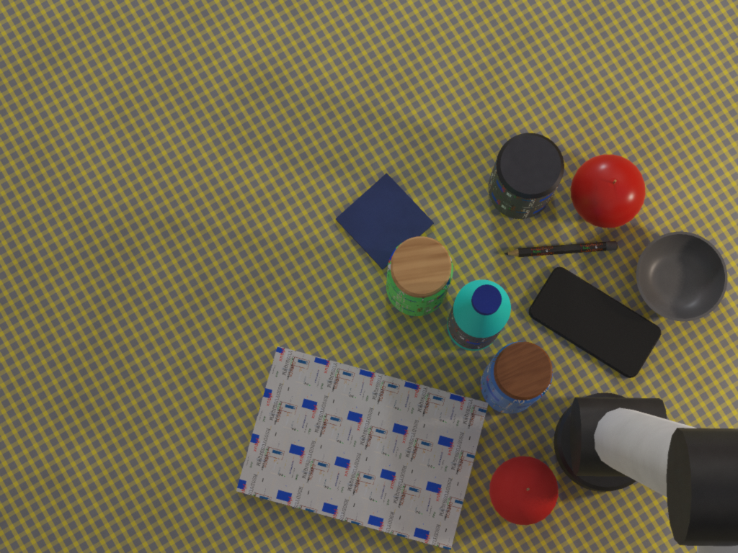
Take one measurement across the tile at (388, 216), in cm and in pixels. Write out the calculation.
Real span ≈ 8.0 cm
Opposite edges: (359, 244), (409, 197)
Apparent span = √((409 − 359)² + (244 − 197)²) = 69 px
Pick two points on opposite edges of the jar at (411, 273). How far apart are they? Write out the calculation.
Real span ≈ 6.8 cm
Opposite edges: (388, 266), (448, 286)
Apparent span = √((448 − 388)² + (286 − 266)²) = 63 px
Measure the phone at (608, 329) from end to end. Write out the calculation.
Real span ≈ 14.2 cm
Opposite edges: (541, 288), (648, 355)
Apparent span = √((648 − 541)² + (355 − 288)²) = 126 px
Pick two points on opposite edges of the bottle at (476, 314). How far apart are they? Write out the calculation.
Real span ≈ 5.6 cm
Opposite edges: (454, 303), (502, 327)
Apparent span = √((502 − 454)² + (327 − 303)²) = 54 px
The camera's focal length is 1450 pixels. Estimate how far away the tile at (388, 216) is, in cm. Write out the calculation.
Depth = focal length × real span ÷ apparent span = 1450 × 8.0 ÷ 69 = 168.1 cm
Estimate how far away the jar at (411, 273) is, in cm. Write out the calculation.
Depth = focal length × real span ÷ apparent span = 1450 × 6.8 ÷ 63 = 156.5 cm
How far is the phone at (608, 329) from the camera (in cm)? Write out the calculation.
Depth = focal length × real span ÷ apparent span = 1450 × 14.2 ÷ 126 = 163.4 cm
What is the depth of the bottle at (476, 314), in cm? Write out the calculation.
Depth = focal length × real span ÷ apparent span = 1450 × 5.6 ÷ 54 = 150.4 cm
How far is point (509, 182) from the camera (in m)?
1.566
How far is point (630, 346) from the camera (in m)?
1.638
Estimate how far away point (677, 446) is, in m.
1.032
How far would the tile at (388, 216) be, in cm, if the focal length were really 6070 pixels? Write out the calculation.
Depth = focal length × real span ÷ apparent span = 6070 × 8.0 ÷ 69 = 703.8 cm
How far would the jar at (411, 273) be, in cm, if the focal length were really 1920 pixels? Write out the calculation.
Depth = focal length × real span ÷ apparent span = 1920 × 6.8 ÷ 63 = 207.2 cm
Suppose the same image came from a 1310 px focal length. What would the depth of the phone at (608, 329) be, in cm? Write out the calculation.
Depth = focal length × real span ÷ apparent span = 1310 × 14.2 ÷ 126 = 147.6 cm
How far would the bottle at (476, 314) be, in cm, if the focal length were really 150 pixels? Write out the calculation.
Depth = focal length × real span ÷ apparent span = 150 × 5.6 ÷ 54 = 15.6 cm
